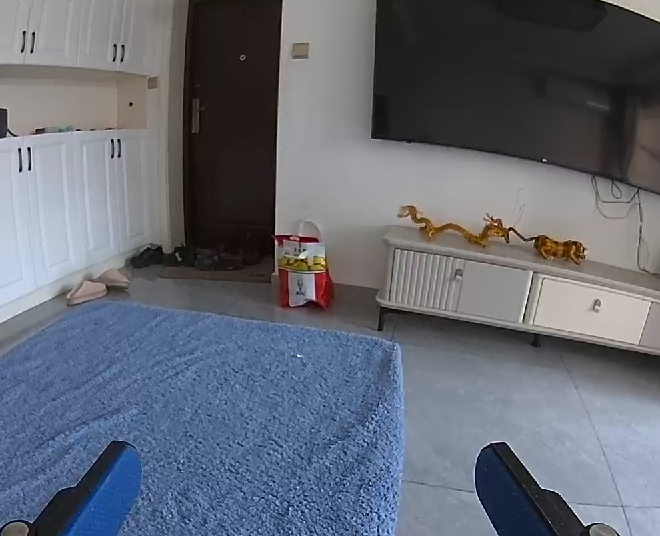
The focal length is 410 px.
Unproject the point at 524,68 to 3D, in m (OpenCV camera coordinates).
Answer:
(0.850, -0.906, 1.519)

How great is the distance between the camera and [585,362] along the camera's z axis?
1.535 m

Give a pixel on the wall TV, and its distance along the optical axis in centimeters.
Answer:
(533, 81), 152.5 centimeters

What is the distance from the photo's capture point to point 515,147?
162.5 cm

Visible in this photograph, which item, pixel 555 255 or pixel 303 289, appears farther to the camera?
pixel 303 289

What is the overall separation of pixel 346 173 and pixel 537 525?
1.921 m

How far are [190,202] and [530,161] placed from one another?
2.295 m

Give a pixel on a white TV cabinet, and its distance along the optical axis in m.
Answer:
(553, 295), 1.507 m

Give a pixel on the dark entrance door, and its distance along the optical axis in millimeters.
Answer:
[233,121], 2681 millimeters

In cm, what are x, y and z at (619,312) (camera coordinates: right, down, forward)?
(122.9, 13.7, 143.0)

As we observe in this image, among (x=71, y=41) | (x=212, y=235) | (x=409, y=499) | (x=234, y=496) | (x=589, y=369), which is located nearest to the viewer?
(x=234, y=496)

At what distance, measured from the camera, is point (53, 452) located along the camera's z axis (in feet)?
1.049

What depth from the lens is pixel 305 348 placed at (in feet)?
1.877

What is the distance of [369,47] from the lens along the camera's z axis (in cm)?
174.3

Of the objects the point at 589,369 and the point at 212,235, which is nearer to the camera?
the point at 589,369

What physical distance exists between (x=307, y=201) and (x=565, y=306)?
1287 mm

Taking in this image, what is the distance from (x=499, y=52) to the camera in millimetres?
1532

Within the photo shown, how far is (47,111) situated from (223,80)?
1.213 metres

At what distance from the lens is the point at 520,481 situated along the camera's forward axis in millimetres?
81

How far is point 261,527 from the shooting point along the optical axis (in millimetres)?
276
